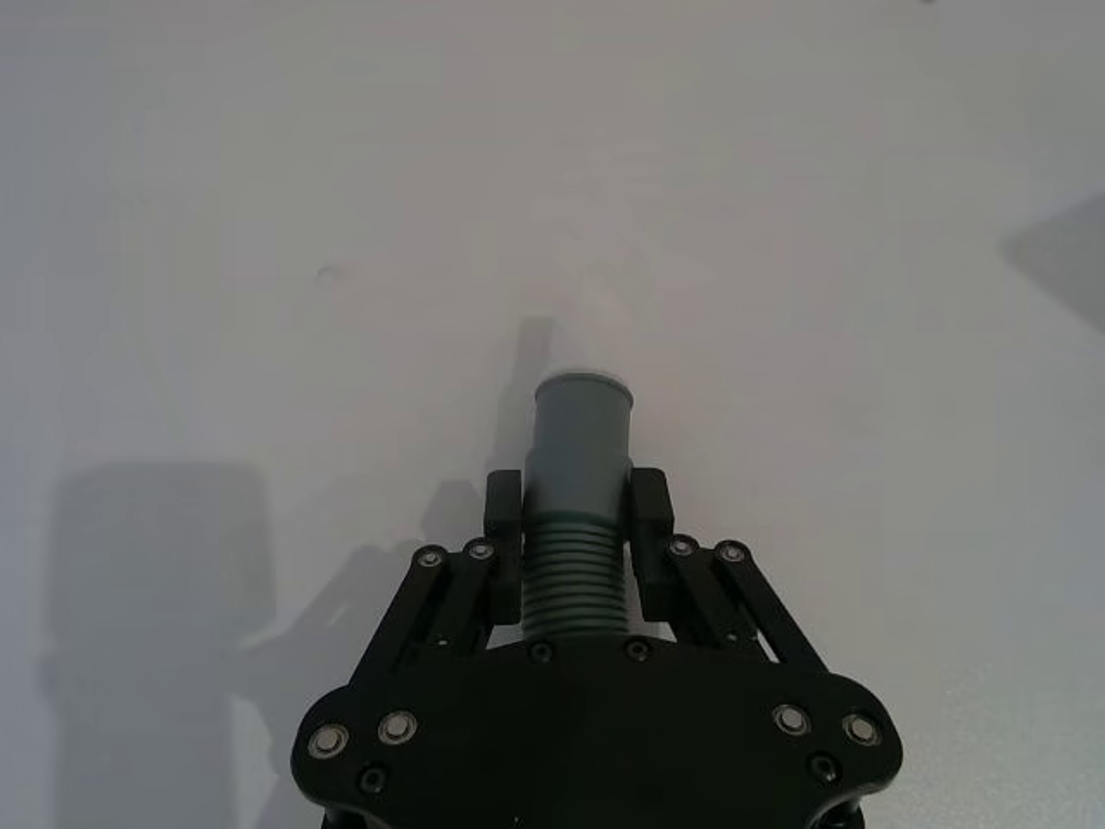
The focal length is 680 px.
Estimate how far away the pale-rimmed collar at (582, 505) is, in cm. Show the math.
Physical size: about 2.3 cm
Opposite edges: (524, 504), (624, 507)
Size in the image = sqrt((624 - 524)^2 + (507 - 504)^2) = 100 px
Distance from the camera = focal length * physical size / size in the image = 680 * 2.3 / 100 = 15.6 cm
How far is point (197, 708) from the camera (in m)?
0.171
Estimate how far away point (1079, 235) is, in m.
0.202
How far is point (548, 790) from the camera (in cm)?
8.8
